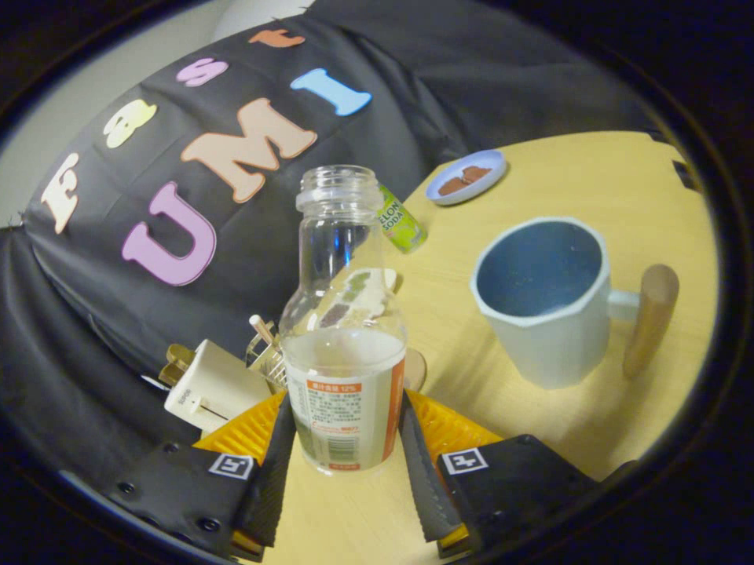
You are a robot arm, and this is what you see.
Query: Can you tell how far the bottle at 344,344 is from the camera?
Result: 3.9 in
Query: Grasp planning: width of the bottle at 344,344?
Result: 2.0 in
